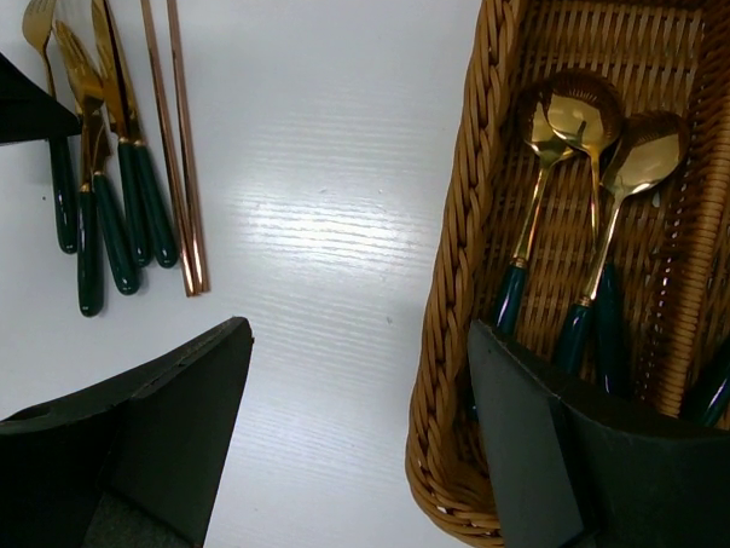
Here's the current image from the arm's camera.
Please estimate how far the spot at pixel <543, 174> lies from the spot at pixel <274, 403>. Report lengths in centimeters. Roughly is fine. 20 centimeters
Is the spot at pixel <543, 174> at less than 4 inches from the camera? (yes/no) no
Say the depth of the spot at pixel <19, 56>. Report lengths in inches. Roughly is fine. 13 inches
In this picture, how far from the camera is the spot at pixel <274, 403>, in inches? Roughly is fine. 12 inches
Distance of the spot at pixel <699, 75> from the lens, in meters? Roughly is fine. 0.22 meters
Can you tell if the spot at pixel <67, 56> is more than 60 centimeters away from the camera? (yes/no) no
